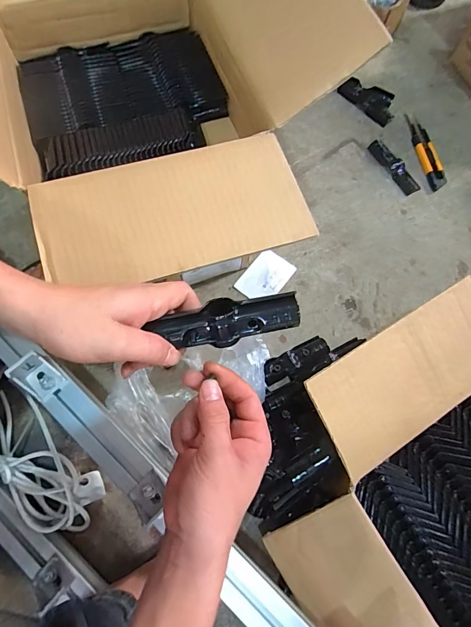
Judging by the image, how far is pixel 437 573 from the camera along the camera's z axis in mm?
448

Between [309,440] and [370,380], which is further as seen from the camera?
[309,440]

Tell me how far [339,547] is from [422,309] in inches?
11.24

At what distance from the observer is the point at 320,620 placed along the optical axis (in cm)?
42.3

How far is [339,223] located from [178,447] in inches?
21.26

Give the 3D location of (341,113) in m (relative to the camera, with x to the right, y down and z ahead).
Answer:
(0.218, -0.412, 0.770)

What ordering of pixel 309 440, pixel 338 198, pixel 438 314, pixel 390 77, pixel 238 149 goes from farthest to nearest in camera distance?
1. pixel 390 77
2. pixel 338 198
3. pixel 309 440
4. pixel 438 314
5. pixel 238 149

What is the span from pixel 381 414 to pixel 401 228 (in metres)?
0.415

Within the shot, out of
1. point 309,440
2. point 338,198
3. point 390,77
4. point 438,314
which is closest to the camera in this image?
point 438,314

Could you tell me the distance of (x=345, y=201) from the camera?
712mm

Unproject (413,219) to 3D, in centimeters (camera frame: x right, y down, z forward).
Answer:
(33.4, -17.6, 70.0)

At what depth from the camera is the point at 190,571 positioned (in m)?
0.254

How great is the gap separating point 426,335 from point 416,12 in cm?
89.1

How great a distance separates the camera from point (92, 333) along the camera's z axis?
9.99 inches

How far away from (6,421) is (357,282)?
60.8 centimetres

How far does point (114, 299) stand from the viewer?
26.5 cm

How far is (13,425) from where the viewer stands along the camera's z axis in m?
0.561

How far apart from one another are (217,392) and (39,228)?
23.2cm

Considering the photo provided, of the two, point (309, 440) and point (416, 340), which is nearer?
point (416, 340)

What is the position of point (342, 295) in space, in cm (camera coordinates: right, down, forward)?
(18.5, -3.1, 64.6)

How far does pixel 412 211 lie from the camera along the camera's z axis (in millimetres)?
706

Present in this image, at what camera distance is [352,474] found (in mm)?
414

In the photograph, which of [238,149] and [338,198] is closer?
[238,149]
